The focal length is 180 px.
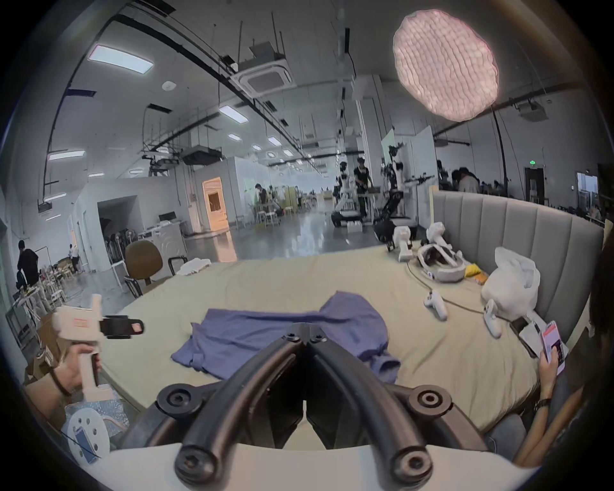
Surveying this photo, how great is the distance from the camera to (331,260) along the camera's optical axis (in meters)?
1.087

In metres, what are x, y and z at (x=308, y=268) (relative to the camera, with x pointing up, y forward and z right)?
(-0.127, 1.020, 0.005)

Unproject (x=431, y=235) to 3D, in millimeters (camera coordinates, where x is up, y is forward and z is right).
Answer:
(63, 912, 733)

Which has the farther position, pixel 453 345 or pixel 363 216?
pixel 363 216

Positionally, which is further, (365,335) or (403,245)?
(403,245)

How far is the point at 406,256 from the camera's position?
88.1 cm

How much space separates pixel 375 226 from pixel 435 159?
1.425 metres

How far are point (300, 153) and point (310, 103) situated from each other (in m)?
2.320

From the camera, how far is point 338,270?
938mm

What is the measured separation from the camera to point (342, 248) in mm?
2834

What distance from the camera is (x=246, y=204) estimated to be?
721.2cm

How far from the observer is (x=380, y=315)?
538 millimetres

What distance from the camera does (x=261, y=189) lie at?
722.8cm

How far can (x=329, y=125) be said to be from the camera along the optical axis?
23.167ft

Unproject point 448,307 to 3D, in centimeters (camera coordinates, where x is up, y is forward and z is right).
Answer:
(-21.4, 47.9, 48.5)

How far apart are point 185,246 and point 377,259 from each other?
291.7 centimetres

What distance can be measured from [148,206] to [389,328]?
8264 millimetres

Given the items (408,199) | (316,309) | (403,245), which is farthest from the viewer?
(408,199)

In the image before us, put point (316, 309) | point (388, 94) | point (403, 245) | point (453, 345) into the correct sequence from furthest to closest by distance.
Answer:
point (388, 94), point (403, 245), point (316, 309), point (453, 345)

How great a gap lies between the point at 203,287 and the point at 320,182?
24.027 ft

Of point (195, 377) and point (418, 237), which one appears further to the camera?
point (418, 237)

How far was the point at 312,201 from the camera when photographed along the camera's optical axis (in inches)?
291.59

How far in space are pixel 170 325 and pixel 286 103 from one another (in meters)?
8.217
